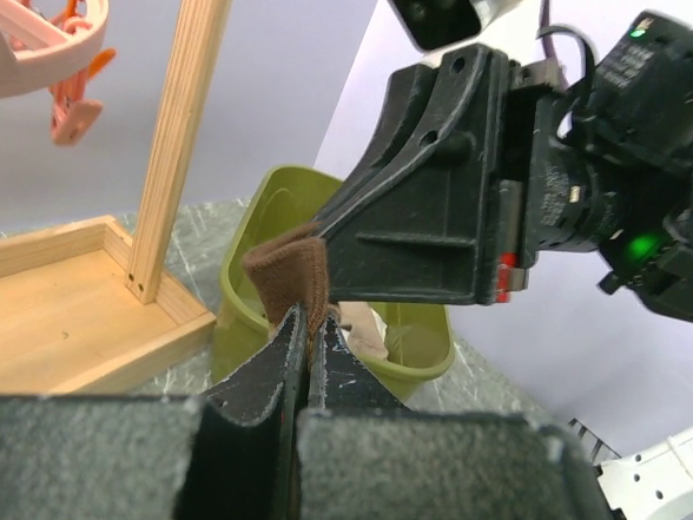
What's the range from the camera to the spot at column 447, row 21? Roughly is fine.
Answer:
About 21cm.
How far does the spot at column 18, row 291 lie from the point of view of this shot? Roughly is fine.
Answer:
54cm.
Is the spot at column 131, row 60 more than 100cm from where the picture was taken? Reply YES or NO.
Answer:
NO
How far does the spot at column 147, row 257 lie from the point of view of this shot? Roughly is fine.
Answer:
Roughly 57cm.
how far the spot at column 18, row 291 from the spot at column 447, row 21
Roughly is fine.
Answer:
I'd say 57cm.
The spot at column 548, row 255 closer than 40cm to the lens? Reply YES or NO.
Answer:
NO
